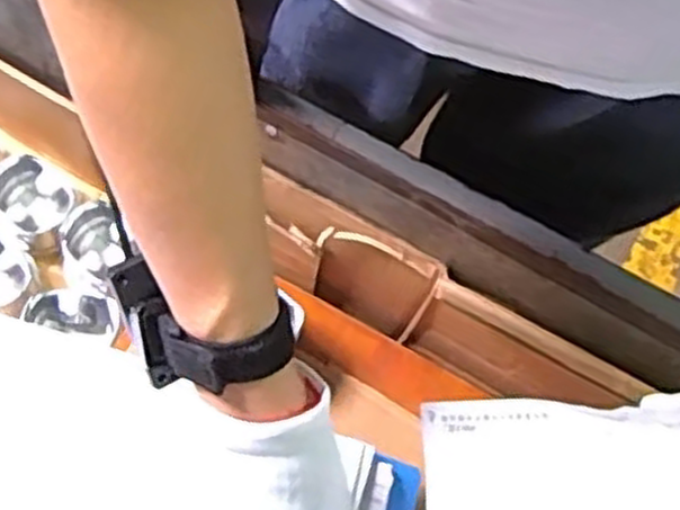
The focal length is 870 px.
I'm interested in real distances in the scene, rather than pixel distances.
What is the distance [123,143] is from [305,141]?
0.21 metres

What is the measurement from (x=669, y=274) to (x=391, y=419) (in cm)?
77.8

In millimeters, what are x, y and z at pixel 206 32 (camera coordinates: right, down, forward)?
(-53, -88, 341)

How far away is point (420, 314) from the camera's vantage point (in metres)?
0.64

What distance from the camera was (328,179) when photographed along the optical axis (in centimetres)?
56.0

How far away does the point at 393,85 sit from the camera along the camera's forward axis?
491 mm

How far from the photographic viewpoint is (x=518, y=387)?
2.123 ft

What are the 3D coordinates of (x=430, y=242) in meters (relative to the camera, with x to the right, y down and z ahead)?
(0.054, -0.007, 0.571)

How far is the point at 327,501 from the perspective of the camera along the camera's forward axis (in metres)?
0.45

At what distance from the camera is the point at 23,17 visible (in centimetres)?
59.7

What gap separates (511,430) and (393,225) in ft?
0.52

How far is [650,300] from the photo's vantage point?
51.7 centimetres

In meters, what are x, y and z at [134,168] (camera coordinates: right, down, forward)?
(-0.084, -0.035, 0.345)

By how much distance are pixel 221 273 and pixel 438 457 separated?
0.17 m

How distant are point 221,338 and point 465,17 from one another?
0.592ft

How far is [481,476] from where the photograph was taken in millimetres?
469

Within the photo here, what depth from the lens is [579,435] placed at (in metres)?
0.46

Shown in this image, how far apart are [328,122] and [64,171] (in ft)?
0.95
